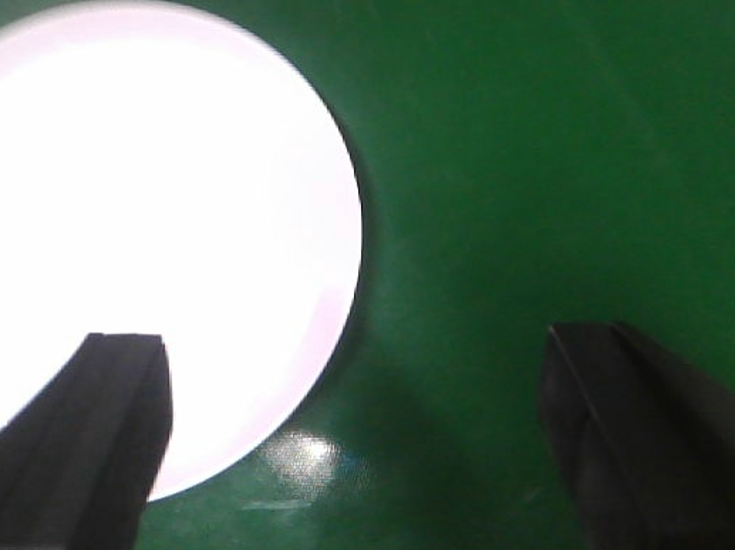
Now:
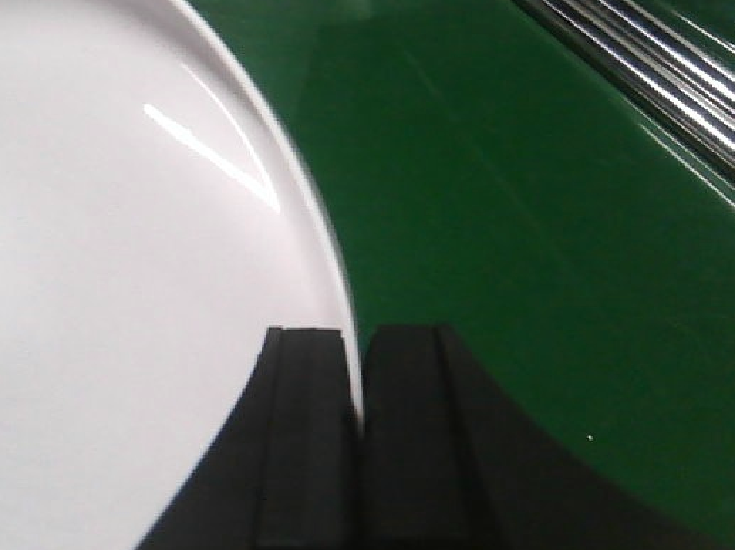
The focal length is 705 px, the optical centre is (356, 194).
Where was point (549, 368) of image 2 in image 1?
[620, 279]
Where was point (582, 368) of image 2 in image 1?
[670, 281]
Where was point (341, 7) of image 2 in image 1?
out of view
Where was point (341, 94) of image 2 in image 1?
out of view
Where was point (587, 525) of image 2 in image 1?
on the gripper
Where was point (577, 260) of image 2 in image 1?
[684, 102]
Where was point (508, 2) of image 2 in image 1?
out of view
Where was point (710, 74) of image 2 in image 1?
out of view
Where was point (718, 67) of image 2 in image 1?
out of view
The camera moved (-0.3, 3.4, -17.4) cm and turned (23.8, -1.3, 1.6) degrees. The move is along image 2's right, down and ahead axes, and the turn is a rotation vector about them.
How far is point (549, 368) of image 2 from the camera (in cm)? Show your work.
Match in image 1: (620, 279)
Lens distortion: small
Without the rotation = (620, 279) rotated by (-23.8, 1.3, -1.6) degrees = (688, 605)
Disparity in y = 605 - 368 = 237 px
Pixels from centre = 605 - 194 = 411 px
Depth = (focal length × move down - pixels from centre × move ahead) / disparity = (705 × 3.4 - 411 × (-17.4)) / 237 = (2397 - (-7151.4)) / 237 = 9548.4 / 237 = 40.3 cm
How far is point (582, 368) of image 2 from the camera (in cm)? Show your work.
Match in image 1: (670, 281)
Lens distortion: small
Without the rotation = (670, 281) rotated by (-23.8, 1.3, -1.6) degrees = (747, 607)
Disparity in y = 607 - 368 = 239 px
Pixels from centre = 607 - 194 = 413 px
Depth = (focal length × move down - pixels from centre × move ahead) / disparity = (705 × 3.4 - 413 × (-17.4)) / 239 = (2397 - (-7186.2)) / 239 = 9583.2 / 239 = 40.1 cm
